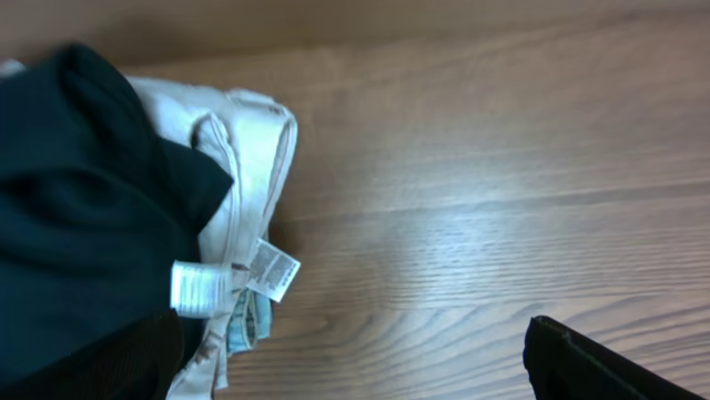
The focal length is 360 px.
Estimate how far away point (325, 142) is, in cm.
33.5
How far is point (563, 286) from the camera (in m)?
0.309
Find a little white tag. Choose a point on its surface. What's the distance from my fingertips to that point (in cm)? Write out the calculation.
Where the fingertips would meet: at (352, 329), depth ≈ 9.5 cm
Little white tag: at (274, 267), depth ≈ 28.7 cm
Forward = object depth - fingertip depth = 28.7 - 9.5 = 19.2 cm
Right of the fingertips ≈ -6.4 cm
Down from the fingertips ≈ 1.9 cm
Total distance = √(forward² + right² + down²) = √(19.2² + (-6.4)² + 1.9²) = 20.3 cm
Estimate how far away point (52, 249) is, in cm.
18.9
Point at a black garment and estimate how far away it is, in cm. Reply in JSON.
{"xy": [112, 195], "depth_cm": 19.5}
